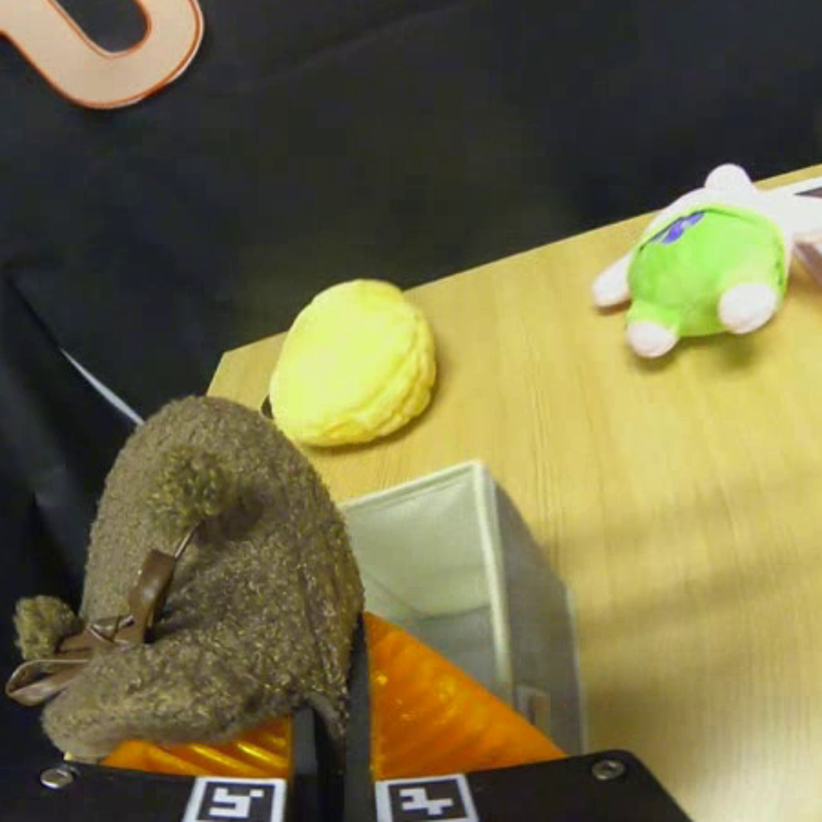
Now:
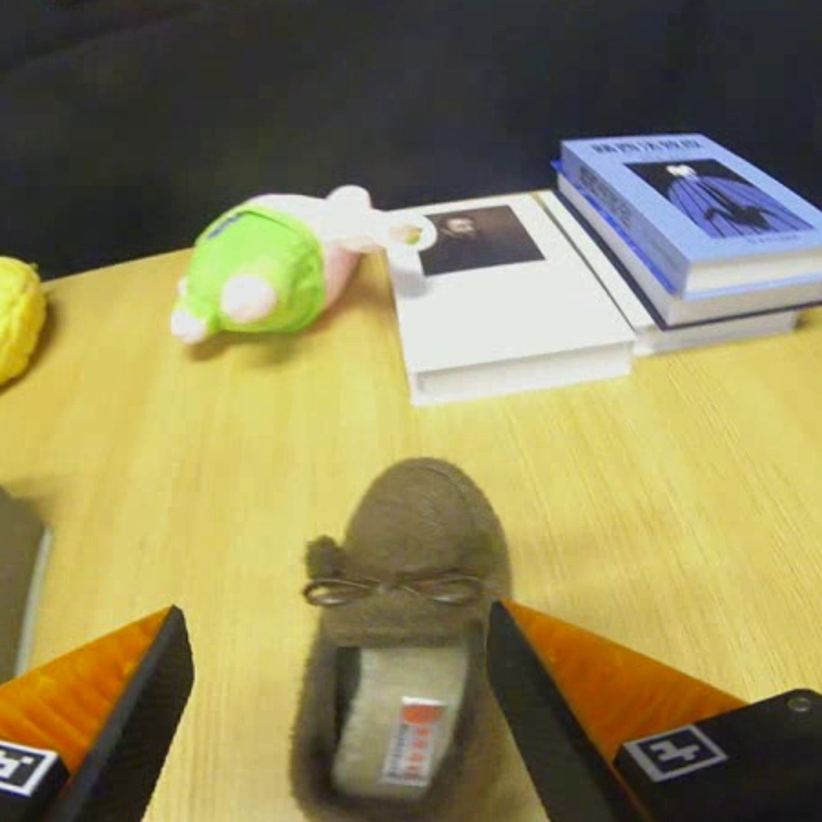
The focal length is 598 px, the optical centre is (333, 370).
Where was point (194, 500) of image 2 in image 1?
[731, 528]
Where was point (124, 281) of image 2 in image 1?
[493, 294]
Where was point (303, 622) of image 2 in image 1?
out of view
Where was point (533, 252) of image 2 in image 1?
out of view
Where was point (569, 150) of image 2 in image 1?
out of view
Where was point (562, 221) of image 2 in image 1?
out of view
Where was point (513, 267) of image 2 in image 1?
out of view
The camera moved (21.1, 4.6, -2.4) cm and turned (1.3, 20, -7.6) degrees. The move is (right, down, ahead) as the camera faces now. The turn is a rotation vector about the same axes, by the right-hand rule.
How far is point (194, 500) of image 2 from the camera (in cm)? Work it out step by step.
Match in image 1: (731, 528)
Lens distortion: too large to triangulate
Depth by eye ≈ 39.2 cm
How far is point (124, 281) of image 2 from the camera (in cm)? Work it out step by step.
Match in image 1: (493, 294)
Lens distortion: too large to triangulate
Depth by eye ≈ 65.9 cm
